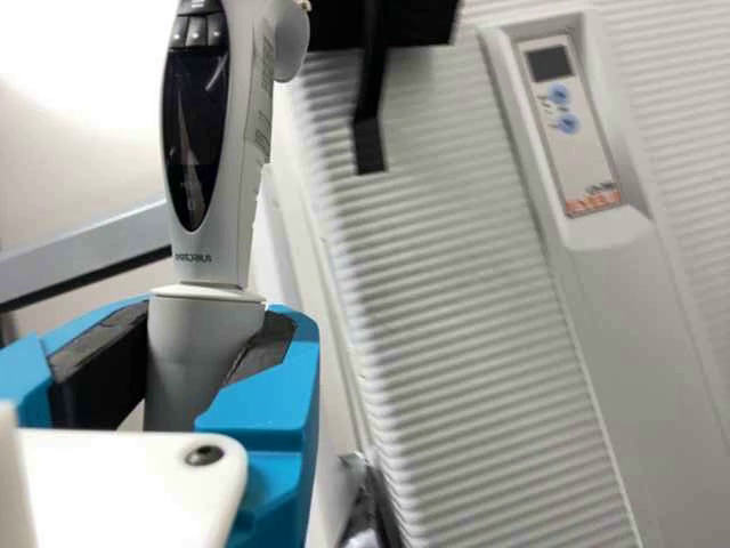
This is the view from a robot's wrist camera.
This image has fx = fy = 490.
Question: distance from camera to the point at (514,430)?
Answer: ~29.1cm

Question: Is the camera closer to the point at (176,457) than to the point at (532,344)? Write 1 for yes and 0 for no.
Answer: 1

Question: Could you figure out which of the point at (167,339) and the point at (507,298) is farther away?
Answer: the point at (507,298)

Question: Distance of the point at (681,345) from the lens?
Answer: ~30.4cm

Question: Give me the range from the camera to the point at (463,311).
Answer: ~29.6cm

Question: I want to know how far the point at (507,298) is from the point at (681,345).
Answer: ~11.0cm

